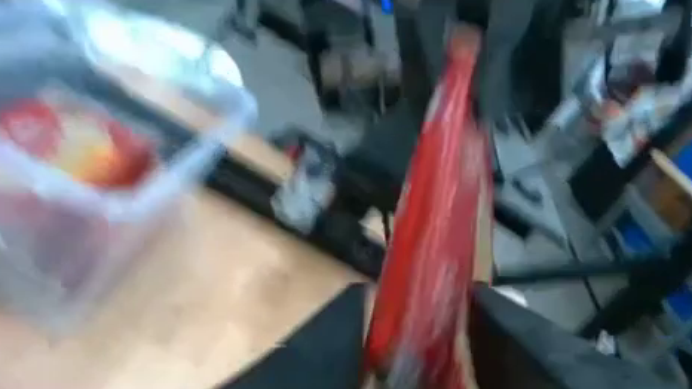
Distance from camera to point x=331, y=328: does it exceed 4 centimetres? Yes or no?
yes
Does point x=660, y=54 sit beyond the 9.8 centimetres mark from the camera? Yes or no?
yes
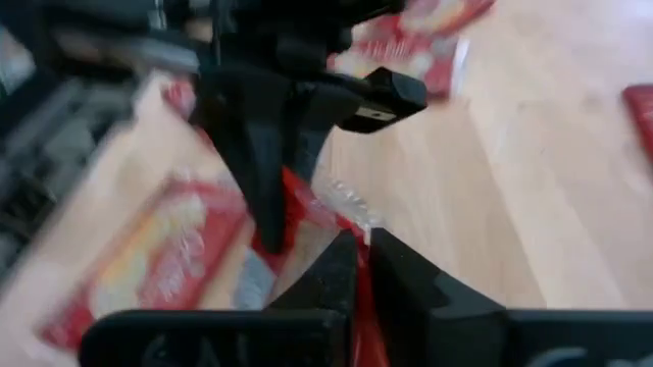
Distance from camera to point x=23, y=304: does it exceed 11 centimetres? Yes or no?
yes
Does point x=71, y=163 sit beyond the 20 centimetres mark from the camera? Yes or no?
yes
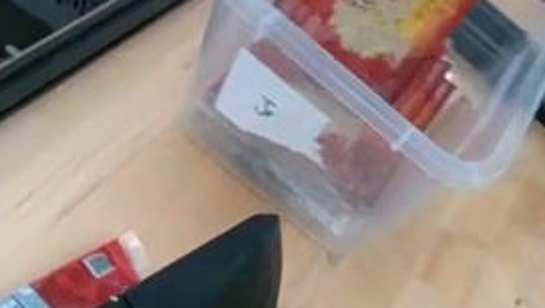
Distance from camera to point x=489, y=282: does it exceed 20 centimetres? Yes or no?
yes
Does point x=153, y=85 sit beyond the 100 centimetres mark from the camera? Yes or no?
no
